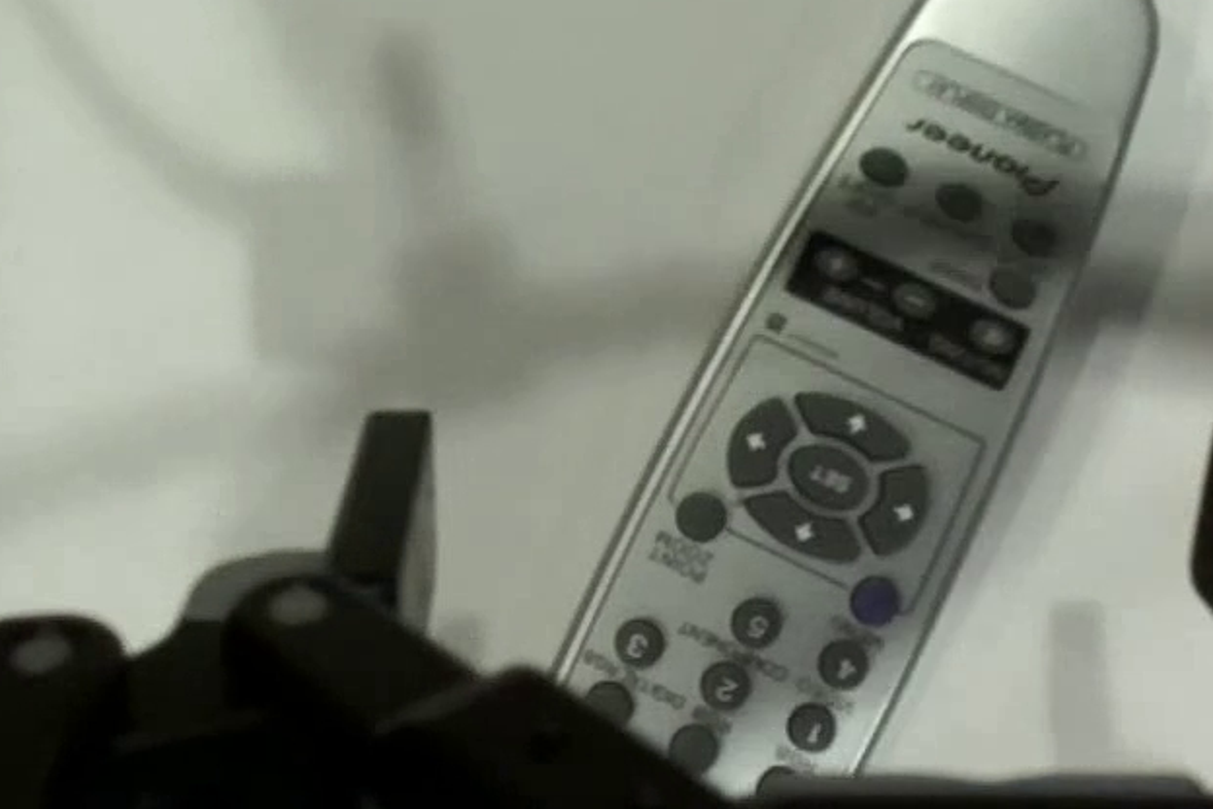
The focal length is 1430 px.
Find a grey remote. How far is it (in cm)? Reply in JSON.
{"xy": [864, 393], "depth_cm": 21.0}
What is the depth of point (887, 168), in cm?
21.4
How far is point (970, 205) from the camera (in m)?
0.212
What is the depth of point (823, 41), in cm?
23.2
